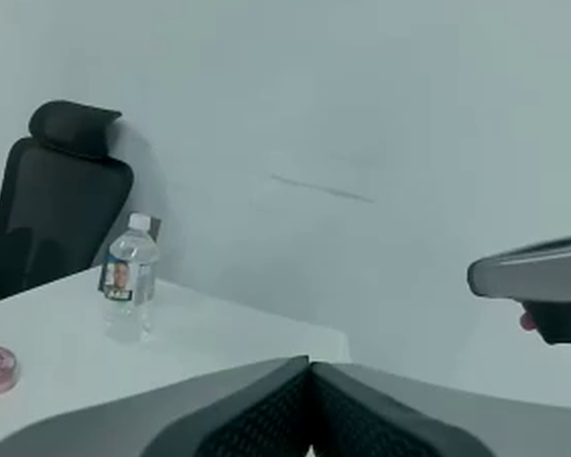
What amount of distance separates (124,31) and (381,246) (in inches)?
43.49

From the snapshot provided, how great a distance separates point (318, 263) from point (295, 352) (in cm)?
34.4

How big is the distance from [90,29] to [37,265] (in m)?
0.85

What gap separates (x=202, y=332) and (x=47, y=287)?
1.018ft

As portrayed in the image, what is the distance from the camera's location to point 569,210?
715 mm

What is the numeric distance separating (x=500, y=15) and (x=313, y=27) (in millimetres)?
595

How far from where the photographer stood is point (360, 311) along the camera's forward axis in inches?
33.57

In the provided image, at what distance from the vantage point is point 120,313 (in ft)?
1.38

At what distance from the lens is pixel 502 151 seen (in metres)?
0.73

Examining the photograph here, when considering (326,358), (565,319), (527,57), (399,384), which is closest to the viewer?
(399,384)

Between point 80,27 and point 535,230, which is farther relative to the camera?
point 80,27

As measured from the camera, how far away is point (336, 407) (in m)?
0.09

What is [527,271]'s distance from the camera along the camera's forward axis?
0.15m

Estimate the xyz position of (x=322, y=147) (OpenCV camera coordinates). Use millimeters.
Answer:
(100, -225, 819)

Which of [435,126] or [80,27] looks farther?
[80,27]

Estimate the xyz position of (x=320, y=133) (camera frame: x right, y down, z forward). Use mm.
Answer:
(94, -265, 815)

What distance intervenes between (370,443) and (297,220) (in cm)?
78.6

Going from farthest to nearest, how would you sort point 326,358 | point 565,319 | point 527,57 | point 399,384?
point 527,57, point 326,358, point 565,319, point 399,384

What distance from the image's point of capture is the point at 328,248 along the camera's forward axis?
2.780 ft

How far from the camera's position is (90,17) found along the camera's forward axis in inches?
35.40

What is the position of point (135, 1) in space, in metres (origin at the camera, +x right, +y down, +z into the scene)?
(-0.548, -0.788, 0.862)

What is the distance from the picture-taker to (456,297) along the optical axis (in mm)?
804
